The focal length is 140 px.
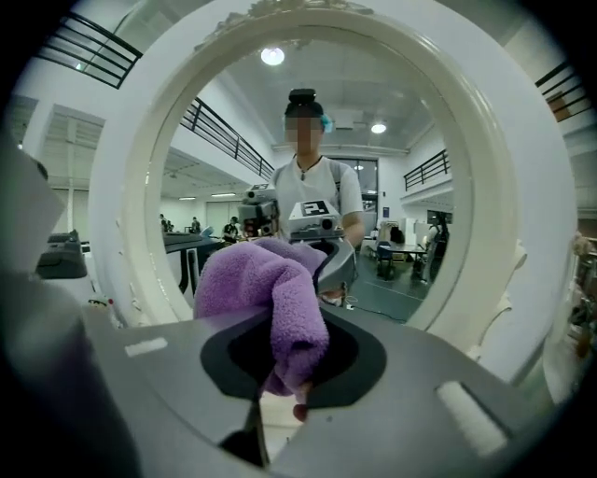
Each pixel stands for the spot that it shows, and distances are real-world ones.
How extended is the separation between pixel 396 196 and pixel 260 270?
22.068 feet

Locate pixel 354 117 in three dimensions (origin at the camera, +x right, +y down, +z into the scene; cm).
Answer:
(189.1, -397.1, 375.8)

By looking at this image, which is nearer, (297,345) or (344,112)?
(297,345)

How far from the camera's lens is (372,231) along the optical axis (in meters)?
5.492

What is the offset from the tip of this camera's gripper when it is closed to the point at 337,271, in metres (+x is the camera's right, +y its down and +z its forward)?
(0.047, -0.016, 0.032)

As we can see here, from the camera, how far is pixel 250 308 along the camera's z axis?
8.7cm

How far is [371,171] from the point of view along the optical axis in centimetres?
542.6

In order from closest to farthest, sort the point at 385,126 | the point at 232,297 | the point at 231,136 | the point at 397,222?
the point at 232,297 < the point at 231,136 < the point at 385,126 < the point at 397,222

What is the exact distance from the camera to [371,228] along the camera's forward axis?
5.553m

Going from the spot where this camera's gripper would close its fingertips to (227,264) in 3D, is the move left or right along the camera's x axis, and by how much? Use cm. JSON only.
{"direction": "left", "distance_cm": 4.7}

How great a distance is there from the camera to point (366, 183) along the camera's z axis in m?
5.567

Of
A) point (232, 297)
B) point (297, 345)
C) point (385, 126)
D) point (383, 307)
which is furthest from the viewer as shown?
point (385, 126)

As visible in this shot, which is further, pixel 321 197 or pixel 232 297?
pixel 321 197

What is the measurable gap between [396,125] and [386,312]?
5.673 m

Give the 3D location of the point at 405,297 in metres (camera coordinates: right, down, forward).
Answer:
(2.024, 1.180, 2.155)

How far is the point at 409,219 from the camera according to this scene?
4.844m

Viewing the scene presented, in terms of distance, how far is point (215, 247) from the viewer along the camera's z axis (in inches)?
36.18

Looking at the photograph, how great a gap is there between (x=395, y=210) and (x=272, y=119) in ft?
19.090

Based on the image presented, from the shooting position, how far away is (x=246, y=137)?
12.214 ft

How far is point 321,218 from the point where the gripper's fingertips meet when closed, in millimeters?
155

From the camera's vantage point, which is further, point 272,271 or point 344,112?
point 344,112

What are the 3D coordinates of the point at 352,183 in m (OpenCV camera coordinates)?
(0.231, -0.219, 0.560)

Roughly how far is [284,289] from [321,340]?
1.49 inches

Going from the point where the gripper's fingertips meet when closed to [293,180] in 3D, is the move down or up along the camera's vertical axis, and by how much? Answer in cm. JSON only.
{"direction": "up", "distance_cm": 29.6}

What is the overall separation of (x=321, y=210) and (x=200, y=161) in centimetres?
337.7

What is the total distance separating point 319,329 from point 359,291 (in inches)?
116.18

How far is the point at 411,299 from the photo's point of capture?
205.0 centimetres
